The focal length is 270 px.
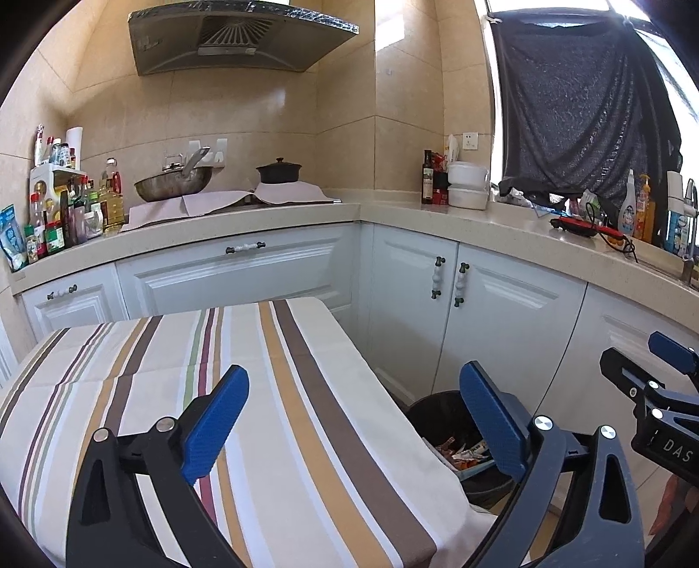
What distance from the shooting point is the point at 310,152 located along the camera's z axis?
1266 mm

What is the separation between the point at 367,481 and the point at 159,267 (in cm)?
69.9

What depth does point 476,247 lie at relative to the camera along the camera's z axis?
58.9 cm

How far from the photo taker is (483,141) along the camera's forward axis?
961 mm

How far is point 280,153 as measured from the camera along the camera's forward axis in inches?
46.44

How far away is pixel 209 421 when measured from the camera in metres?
0.074

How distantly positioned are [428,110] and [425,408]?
1.221m

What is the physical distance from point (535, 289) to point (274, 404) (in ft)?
1.786

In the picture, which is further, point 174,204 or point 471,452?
point 174,204

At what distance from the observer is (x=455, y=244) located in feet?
2.088

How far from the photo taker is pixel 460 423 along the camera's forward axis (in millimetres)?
528

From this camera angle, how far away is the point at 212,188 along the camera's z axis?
1.049m

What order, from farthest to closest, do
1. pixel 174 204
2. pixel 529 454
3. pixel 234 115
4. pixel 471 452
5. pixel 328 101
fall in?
pixel 328 101 > pixel 234 115 > pixel 174 204 > pixel 471 452 > pixel 529 454

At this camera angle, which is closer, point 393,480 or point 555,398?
point 393,480

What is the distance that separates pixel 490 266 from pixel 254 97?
1273mm

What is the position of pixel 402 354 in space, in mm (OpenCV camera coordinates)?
(171, 210, 908)

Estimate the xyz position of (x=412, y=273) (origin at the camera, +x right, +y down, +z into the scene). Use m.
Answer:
(0.177, -0.061, 0.788)

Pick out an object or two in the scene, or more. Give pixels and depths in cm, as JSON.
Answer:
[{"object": "table", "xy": [131, 376], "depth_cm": 28.7}, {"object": "bin", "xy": [430, 415], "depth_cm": 52.6}]
